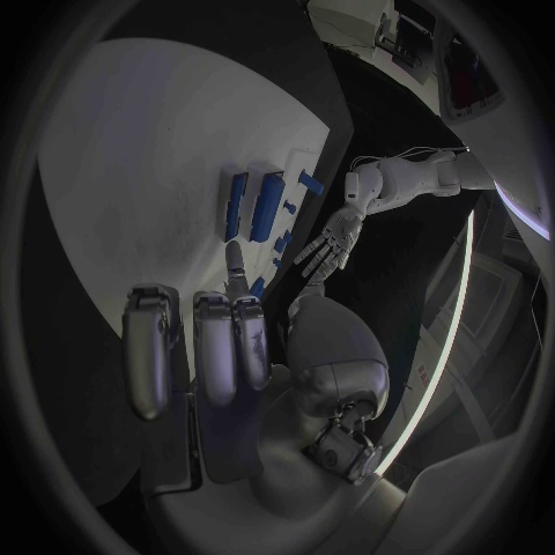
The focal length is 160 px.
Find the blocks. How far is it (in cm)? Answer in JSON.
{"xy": [267, 205], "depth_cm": 16.4}
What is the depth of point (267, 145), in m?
0.156
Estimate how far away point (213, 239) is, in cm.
16.9
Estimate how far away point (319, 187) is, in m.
0.241
